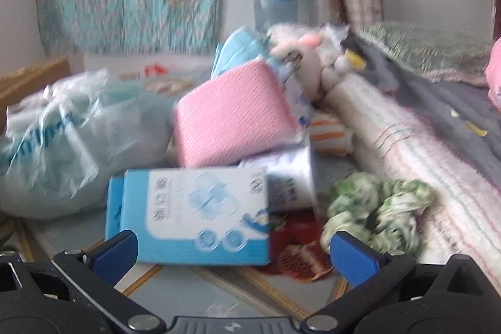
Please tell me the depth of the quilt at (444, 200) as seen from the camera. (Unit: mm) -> 197 mm.
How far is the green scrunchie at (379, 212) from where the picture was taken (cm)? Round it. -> 22 cm.
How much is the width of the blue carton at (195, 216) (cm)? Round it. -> 7 cm.
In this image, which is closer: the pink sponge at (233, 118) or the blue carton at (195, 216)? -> The blue carton.
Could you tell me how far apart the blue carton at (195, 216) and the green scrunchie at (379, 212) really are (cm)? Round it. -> 14 cm.
